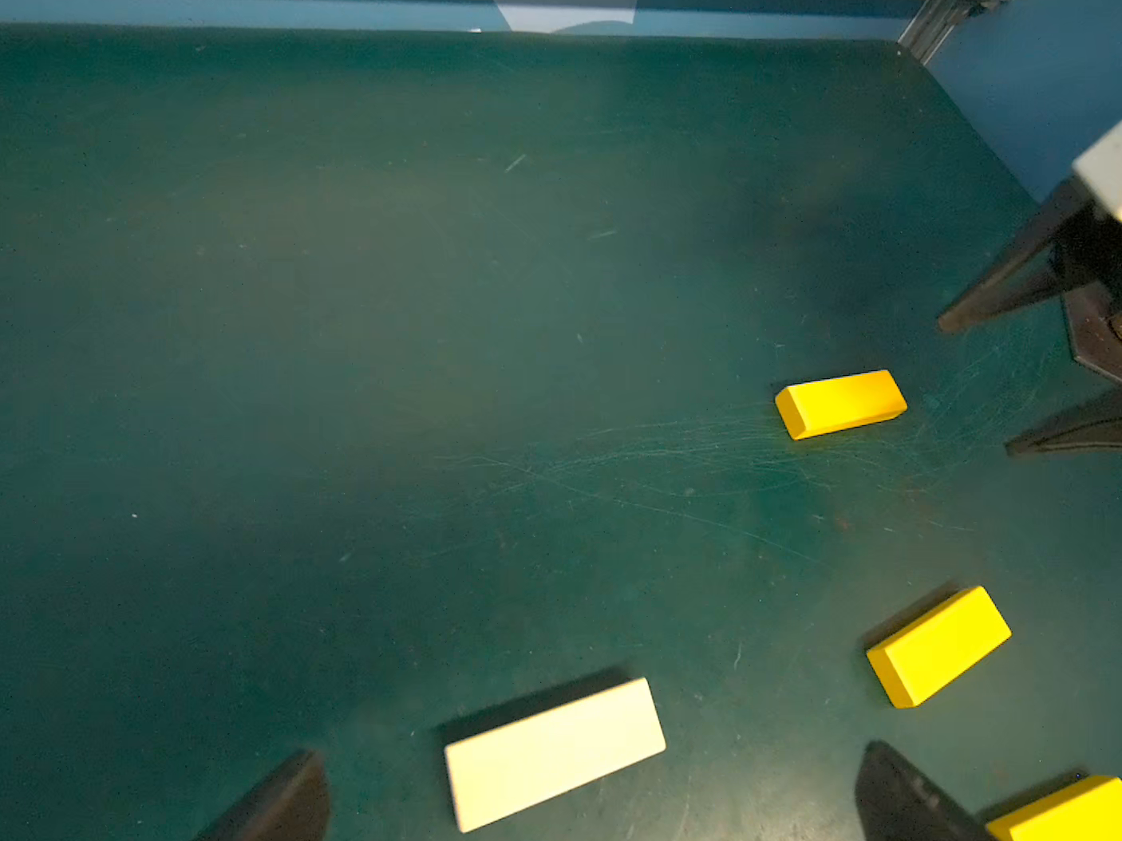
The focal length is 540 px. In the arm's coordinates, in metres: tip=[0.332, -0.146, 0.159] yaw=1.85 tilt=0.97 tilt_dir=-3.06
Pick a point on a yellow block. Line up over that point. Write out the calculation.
Yellow block: pixel (820, 407)
Spot straight below the gripper: (495, 722)
Offset right in the image ≈ 0.176 m
Offset up in the image ≈ 0.154 m
Image right, in the arm's axes = (cos(yaw), sin(yaw)) = (cos(1.85), sin(1.85)) = (-0.276, 0.961)
Image up, in the arm's axes = (-sin(yaw), cos(yaw)) = (-0.961, -0.276)
Move = offset right · image right + offset up · image up = 0.176 · (-0.276, 0.961) + 0.154 · (-0.961, -0.276) = (-0.197, 0.127) m
Goal = tip + move = (0.332, -0.146) + (-0.197, 0.127) = (0.135, -0.019) m
Length of the move = √((-0.197)² + 0.127²) = 0.234 m
Lined up before the move (within 0.02 m)? 0.234 ≥ 0.02, so no
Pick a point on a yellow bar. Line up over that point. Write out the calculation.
Yellow bar: pixel (938, 646)
Spot straight below the gripper: (495, 722)
Offset right in the image ≈ 0.225 m
Offset up in the image ≈ 0.031 m
Image right, in the arm's axes = (cos(yaw), sin(yaw)) = (cos(1.85), sin(1.85)) = (-0.276, 0.961)
Image up, in the arm's axes = (-sin(yaw), cos(yaw)) = (-0.961, -0.276)
Move = offset right · image right + offset up · image up = 0.225 · (-0.276, 0.961) + 0.031 · (-0.961, -0.276) = (-0.092, 0.208) m
Goal = tip + move = (0.332, -0.146) + (-0.092, 0.208) = (0.240, 0.062) m
Length of the move = √((-0.092)² + 0.208²) = 0.227 m
Lined up before the move (within 0.02 m)? 0.227 ≥ 0.02, so no
